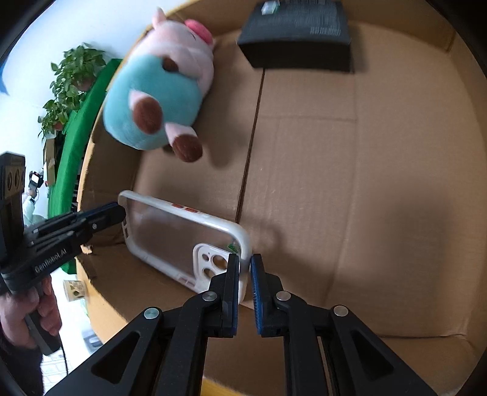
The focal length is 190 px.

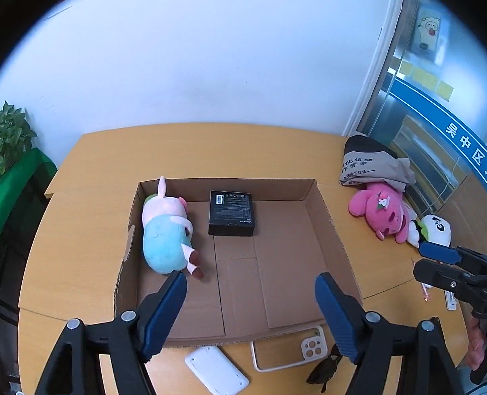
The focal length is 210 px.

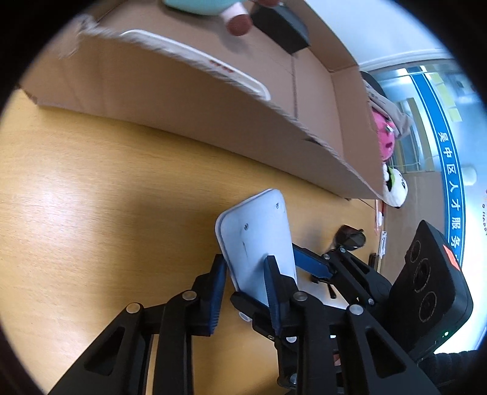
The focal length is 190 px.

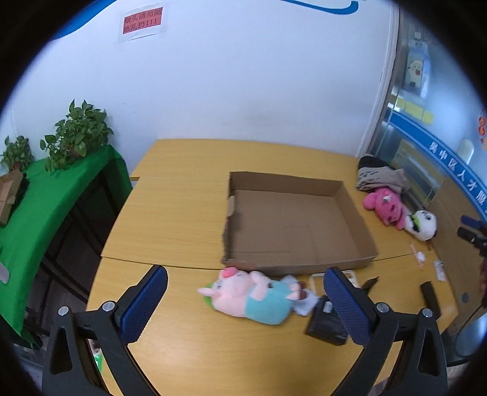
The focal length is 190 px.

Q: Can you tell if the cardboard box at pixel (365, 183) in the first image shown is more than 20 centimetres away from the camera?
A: nope
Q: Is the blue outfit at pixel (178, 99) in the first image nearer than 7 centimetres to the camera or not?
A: nope
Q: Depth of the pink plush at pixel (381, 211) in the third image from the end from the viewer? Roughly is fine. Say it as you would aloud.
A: forty-nine centimetres
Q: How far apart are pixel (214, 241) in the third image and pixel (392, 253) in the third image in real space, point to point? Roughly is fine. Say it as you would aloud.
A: eighty-four centimetres
